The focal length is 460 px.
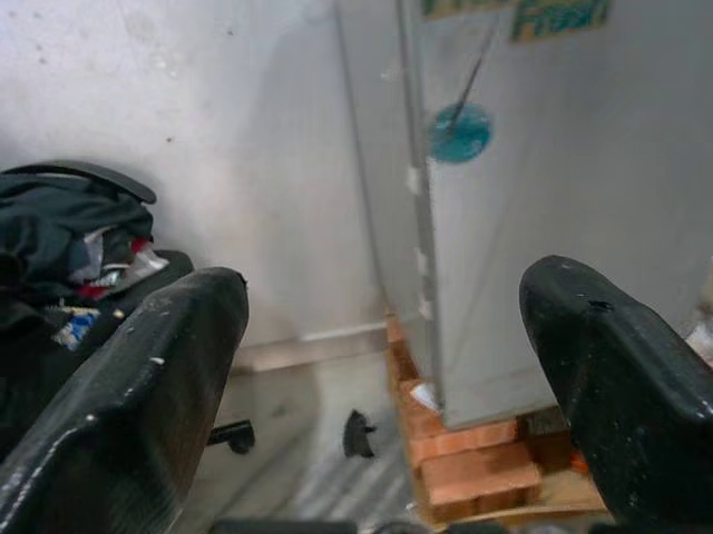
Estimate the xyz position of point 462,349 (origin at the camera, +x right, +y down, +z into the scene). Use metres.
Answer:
(0.157, 0.124, 0.669)

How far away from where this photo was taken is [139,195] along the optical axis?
0.870m

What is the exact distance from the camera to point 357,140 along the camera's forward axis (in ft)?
3.230

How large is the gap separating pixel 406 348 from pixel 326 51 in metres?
0.646

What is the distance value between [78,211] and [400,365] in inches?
27.64

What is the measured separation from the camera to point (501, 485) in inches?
32.14

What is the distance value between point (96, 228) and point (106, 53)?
1.129 ft

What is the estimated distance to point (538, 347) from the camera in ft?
0.307

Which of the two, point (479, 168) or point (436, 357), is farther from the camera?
point (436, 357)

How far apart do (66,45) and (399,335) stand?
0.869 metres

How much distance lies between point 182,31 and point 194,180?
0.291 meters

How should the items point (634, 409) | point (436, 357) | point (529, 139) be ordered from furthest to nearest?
point (436, 357) → point (529, 139) → point (634, 409)

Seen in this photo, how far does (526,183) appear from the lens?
552mm

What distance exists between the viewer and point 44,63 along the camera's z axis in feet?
2.824

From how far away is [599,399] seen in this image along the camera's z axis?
0.238 feet

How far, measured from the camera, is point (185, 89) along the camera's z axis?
0.906 metres

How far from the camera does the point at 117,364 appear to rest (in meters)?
0.062

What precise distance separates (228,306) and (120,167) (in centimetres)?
101.3

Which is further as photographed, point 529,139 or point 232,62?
point 232,62

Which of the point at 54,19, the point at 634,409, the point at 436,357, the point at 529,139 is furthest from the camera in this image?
the point at 54,19

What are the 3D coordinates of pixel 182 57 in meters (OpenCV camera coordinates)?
(-0.337, -0.404, 0.880)

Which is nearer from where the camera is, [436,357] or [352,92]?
[436,357]

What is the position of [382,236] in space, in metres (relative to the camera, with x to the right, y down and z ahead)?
(0.053, -0.060, 0.928)
